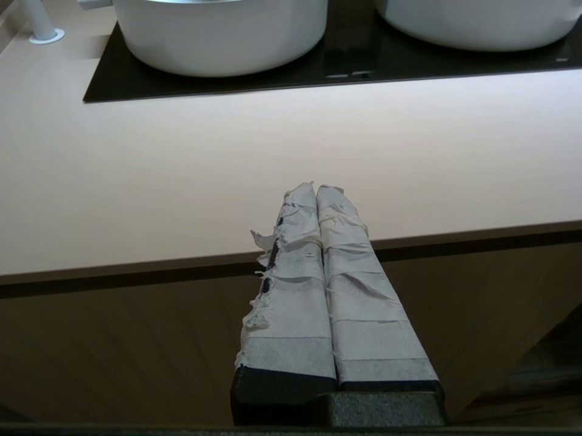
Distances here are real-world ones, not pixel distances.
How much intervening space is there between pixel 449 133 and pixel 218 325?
0.349 metres

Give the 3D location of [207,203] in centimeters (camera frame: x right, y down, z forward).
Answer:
(-8.5, -1.4, 39.8)

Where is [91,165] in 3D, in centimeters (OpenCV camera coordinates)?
(-22.5, -6.0, 44.1)

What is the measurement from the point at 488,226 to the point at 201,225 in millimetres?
270

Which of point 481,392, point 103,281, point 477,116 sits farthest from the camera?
point 481,392

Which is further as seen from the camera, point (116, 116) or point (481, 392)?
point (481, 392)

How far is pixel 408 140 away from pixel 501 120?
0.126m

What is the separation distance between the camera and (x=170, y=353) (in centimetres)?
48.0

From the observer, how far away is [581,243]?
412 mm

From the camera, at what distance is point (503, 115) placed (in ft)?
1.631

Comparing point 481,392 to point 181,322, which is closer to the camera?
point 181,322

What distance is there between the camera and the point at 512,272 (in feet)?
1.442

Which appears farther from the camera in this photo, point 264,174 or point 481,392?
point 481,392

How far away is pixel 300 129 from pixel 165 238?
0.211 metres

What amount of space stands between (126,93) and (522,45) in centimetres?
57.2

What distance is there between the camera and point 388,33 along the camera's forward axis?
0.656 m

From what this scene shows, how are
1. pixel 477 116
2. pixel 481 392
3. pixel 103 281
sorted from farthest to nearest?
pixel 481 392
pixel 477 116
pixel 103 281

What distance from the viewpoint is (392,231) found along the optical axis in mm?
370

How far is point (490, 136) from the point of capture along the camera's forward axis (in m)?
0.469

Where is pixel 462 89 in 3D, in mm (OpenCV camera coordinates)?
(229, -172, 537)

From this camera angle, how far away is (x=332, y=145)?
18.04 inches

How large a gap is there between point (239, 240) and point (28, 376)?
0.353 meters

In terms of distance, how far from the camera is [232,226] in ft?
1.235
